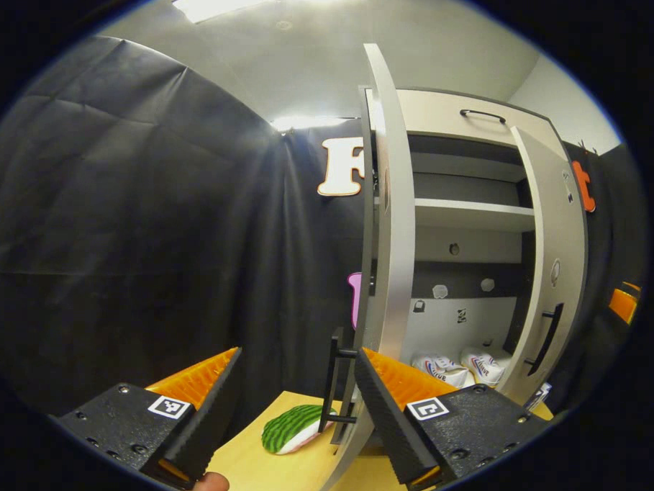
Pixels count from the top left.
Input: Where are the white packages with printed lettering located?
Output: The white packages are in the bottom compartment of the cabinet.
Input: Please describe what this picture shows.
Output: The picture shows a wide-angle view of a gripper with black and orange jaws before an open, light-coloured cabinet, with black sheeting and decorative letters behind it and a green striped item on a yellow surface below.
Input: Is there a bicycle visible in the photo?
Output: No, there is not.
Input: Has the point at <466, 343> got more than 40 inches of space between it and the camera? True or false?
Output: false
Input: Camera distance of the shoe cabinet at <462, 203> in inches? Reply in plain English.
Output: The scene depth at the shoe cabinet at <462, 203> is 14.3 inches.
